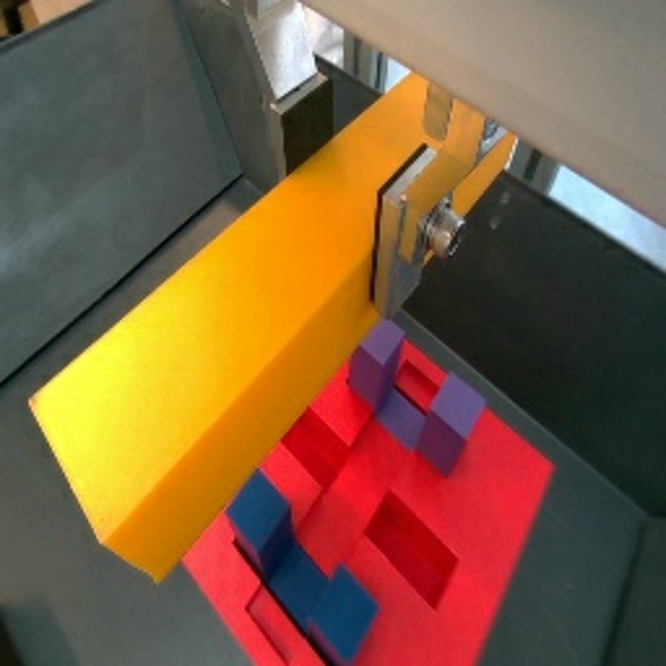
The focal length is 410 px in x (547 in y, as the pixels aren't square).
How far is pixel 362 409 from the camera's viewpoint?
349 millimetres

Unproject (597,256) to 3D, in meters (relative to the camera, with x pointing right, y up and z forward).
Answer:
(0.205, 0.043, 0.303)

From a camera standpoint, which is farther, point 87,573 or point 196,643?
point 87,573

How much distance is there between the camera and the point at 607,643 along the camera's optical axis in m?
0.322

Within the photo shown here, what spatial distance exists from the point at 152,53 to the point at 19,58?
0.440 ft

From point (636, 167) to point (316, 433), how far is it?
33.1cm

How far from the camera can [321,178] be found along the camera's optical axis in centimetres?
13.8

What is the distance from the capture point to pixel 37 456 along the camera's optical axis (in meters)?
0.383

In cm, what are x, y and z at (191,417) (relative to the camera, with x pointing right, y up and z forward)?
(-3.2, -1.5, 9.5)

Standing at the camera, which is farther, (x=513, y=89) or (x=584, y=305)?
(x=584, y=305)

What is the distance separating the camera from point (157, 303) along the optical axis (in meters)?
0.111

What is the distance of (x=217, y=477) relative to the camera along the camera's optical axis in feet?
0.356

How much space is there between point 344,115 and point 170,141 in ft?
0.730

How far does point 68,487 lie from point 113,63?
35.3 centimetres

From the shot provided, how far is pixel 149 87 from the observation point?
0.487m

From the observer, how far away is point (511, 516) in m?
0.310

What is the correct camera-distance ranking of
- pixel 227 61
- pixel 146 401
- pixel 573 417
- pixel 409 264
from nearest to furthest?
pixel 146 401 → pixel 409 264 → pixel 573 417 → pixel 227 61

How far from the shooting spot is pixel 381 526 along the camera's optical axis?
0.350 metres

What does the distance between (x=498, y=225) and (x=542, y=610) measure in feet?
0.798

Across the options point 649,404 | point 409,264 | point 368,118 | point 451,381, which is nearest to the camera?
point 409,264

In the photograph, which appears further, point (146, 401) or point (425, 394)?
point (425, 394)

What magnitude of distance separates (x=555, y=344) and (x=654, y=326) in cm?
7.3

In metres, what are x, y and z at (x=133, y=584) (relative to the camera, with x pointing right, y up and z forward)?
(-0.160, -0.157, 0.335)
